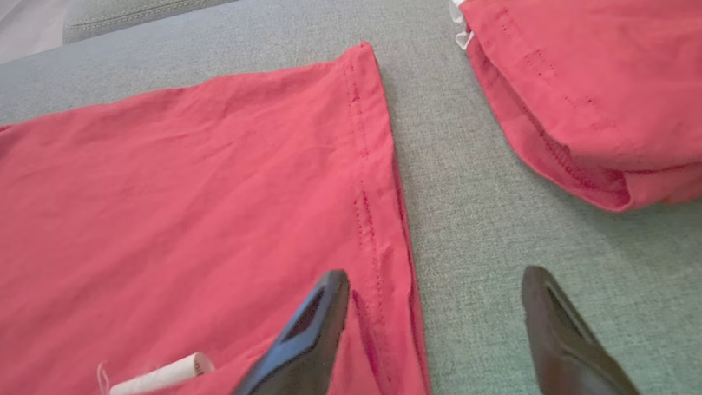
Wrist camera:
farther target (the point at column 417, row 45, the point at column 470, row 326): the point at column 417, row 45
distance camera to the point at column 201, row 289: 16 cm
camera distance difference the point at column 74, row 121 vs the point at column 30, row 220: 3 cm
